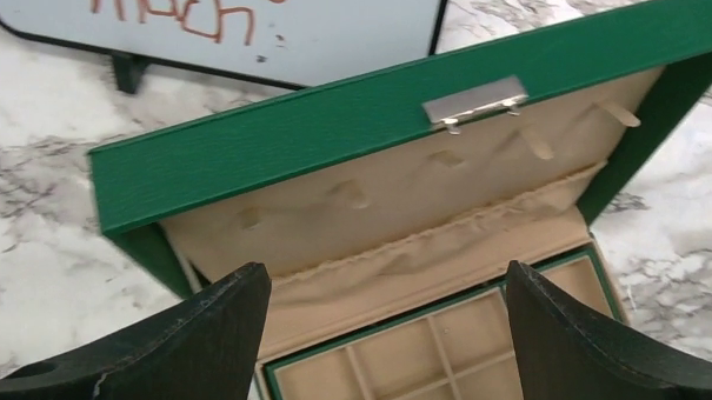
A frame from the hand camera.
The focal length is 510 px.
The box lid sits 5.0 inches from the gripper's fingertips.
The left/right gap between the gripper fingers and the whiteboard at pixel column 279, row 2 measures 2.9 inches to the left.
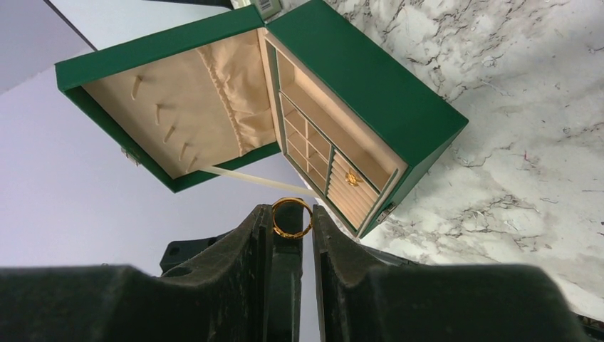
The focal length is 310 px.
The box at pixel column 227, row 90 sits 8.8 inches from the gripper's fingertips.
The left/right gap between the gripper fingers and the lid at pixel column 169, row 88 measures 5.0 inches to the left.
